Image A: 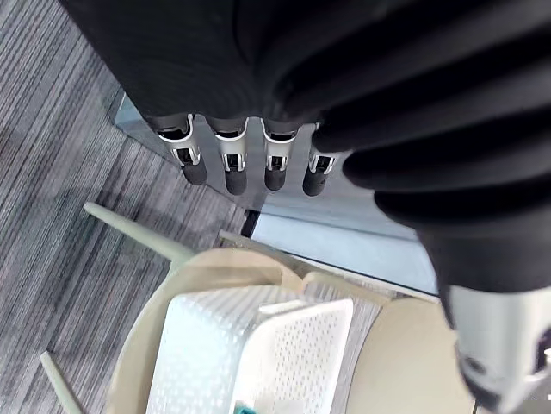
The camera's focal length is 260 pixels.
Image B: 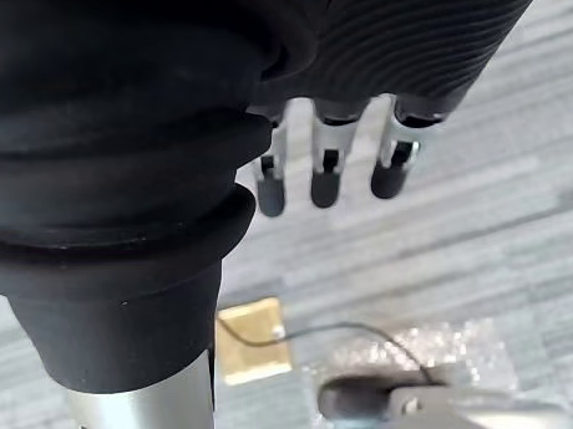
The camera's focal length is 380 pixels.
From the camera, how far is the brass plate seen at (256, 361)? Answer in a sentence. Relative to the camera, the brass plate seen at (256, 361) sits at a depth of 0.601 m.
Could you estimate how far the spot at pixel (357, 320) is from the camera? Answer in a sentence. The camera's distance to the spot at pixel (357, 320) comes out to 0.592 m.
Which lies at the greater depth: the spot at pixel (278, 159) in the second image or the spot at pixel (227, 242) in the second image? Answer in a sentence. Measured from the camera, the farther of the spot at pixel (278, 159) in the second image and the spot at pixel (227, 242) in the second image is the spot at pixel (278, 159) in the second image.
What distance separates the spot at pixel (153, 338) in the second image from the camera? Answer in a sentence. From where the picture was taken, the spot at pixel (153, 338) in the second image is about 0.063 m away.
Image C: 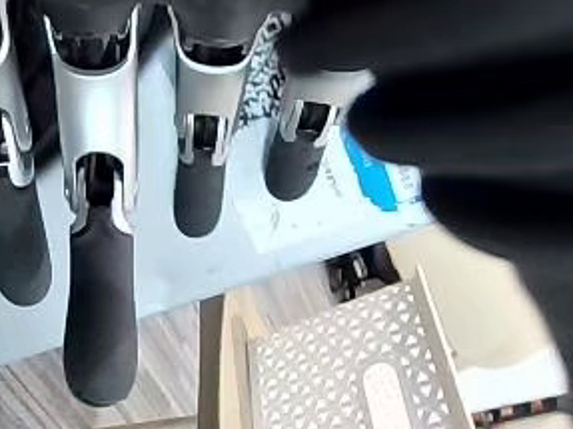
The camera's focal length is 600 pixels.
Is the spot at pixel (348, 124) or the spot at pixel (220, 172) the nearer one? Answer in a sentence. From the camera's viewpoint, the closer of the spot at pixel (348, 124) and the spot at pixel (220, 172) is the spot at pixel (348, 124).
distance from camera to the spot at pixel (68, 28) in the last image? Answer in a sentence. The range from the camera to the spot at pixel (68, 28) in the last image is 0.100 m.
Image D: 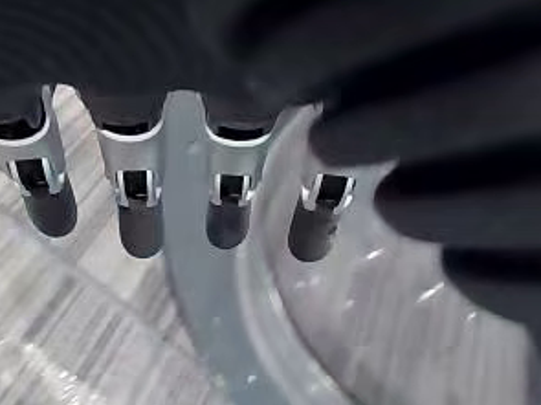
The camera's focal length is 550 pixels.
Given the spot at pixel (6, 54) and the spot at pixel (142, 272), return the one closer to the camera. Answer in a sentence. Measured from the camera, the closer of the spot at pixel (6, 54) and the spot at pixel (142, 272) is the spot at pixel (6, 54).
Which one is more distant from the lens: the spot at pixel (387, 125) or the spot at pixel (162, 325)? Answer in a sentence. Between the spot at pixel (387, 125) and the spot at pixel (162, 325), the more distant from the lens is the spot at pixel (162, 325).
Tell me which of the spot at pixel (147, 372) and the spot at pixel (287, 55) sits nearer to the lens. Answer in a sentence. For the spot at pixel (147, 372) versus the spot at pixel (287, 55), closer to the camera is the spot at pixel (287, 55).
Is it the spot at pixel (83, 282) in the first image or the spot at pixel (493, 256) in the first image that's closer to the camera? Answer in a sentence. Between the spot at pixel (493, 256) in the first image and the spot at pixel (83, 282) in the first image, the nearer to the camera turns out to be the spot at pixel (493, 256) in the first image.
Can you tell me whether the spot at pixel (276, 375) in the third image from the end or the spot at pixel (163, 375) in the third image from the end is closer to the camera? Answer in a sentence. Between the spot at pixel (163, 375) in the third image from the end and the spot at pixel (276, 375) in the third image from the end, the nearer to the camera turns out to be the spot at pixel (163, 375) in the third image from the end.
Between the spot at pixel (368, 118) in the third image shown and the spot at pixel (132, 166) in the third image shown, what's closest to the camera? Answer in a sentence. In the comparison between the spot at pixel (368, 118) in the third image shown and the spot at pixel (132, 166) in the third image shown, the closer to the camera is the spot at pixel (368, 118) in the third image shown.
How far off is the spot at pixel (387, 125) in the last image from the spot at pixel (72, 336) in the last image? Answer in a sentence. The distance from the spot at pixel (72, 336) in the last image to the spot at pixel (387, 125) in the last image is 0.563 m.
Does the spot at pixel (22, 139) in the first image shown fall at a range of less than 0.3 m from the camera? No.
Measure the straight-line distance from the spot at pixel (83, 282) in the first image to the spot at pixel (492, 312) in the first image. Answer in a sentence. In the real scene, the spot at pixel (83, 282) in the first image and the spot at pixel (492, 312) in the first image are separated by 0.745 m, point to point.
